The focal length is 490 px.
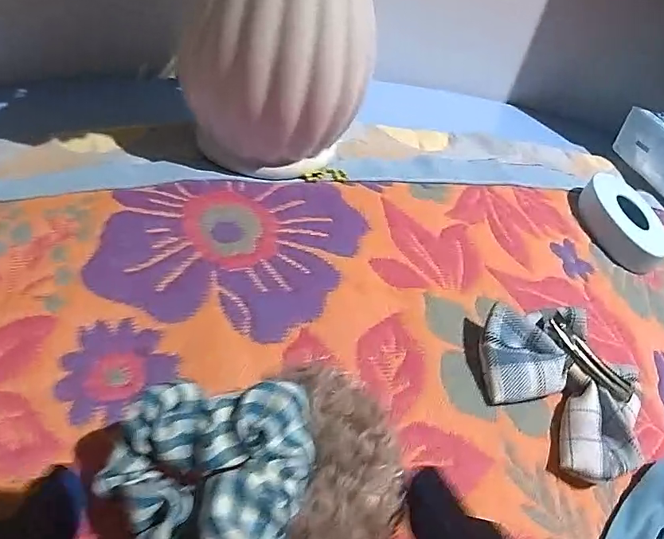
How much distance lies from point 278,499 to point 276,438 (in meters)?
0.013

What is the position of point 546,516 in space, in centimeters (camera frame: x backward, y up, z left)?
(-14.0, -7.9, -7.7)

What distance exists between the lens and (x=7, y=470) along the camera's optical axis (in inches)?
4.20

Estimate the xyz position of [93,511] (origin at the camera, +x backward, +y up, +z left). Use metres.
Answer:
(-0.107, -0.064, 0.062)

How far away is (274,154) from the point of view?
0.718 ft

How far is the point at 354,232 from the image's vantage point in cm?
20.9

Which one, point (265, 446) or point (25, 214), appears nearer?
point (265, 446)

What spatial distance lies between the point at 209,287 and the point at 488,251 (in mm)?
132

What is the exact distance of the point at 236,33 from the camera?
0.577 feet

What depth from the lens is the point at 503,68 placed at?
382 millimetres

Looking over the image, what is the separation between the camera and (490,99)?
0.405m

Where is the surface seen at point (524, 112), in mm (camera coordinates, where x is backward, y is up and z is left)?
(-406, 144, -177)

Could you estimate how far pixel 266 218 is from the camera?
203mm

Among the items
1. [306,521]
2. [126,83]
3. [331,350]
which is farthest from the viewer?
[126,83]

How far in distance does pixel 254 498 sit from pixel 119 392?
0.232 feet

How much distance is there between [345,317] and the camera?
0.578 ft

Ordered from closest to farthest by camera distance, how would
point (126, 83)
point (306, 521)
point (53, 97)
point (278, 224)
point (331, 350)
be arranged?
1. point (306, 521)
2. point (331, 350)
3. point (278, 224)
4. point (53, 97)
5. point (126, 83)

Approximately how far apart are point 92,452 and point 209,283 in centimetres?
7.4

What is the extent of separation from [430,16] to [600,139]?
220 mm

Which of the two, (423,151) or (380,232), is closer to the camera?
(380,232)

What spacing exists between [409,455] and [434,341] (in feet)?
0.160

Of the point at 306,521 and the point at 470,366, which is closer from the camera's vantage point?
the point at 306,521

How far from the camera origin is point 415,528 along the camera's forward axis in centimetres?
10.2
